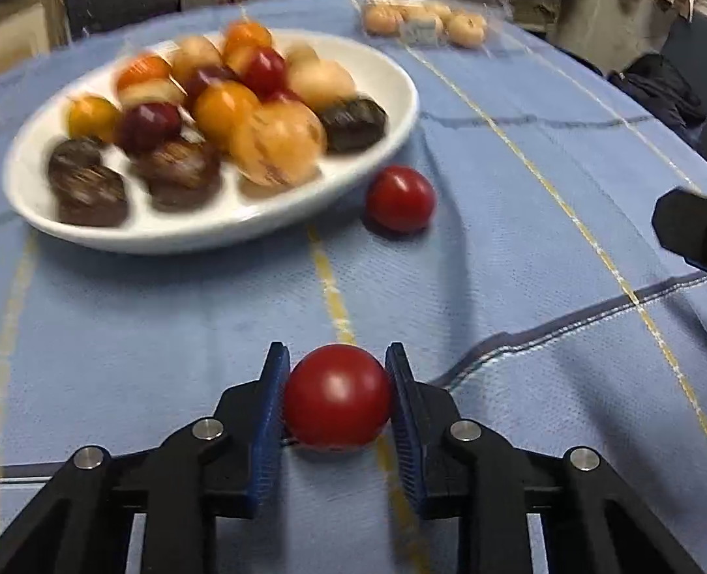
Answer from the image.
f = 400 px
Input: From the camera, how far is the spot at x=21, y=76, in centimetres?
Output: I'd say 34.7 centimetres.
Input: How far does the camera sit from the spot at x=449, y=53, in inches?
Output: The camera is 14.1 inches from the spot at x=449, y=53.
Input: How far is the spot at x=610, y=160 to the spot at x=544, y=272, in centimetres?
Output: I'd say 15.1 centimetres.
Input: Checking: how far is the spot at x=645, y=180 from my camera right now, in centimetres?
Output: Depth: 23.7 centimetres.
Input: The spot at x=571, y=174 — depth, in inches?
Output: The spot at x=571, y=174 sits about 9.2 inches away.
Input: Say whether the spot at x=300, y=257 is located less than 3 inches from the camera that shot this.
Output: No.
